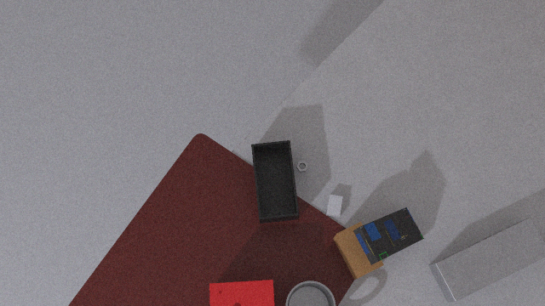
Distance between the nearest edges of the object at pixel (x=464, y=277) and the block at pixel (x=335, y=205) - 18cm
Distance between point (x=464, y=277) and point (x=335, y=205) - 26cm
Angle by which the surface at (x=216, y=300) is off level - 0 deg
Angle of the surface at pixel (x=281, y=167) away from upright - 90 deg
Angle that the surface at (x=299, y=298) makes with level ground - 0 deg
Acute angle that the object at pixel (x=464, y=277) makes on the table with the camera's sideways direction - 25 deg
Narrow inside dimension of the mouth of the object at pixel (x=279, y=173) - 6cm
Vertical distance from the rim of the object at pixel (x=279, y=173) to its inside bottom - 5cm
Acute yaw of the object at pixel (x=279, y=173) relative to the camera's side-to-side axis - 84 deg
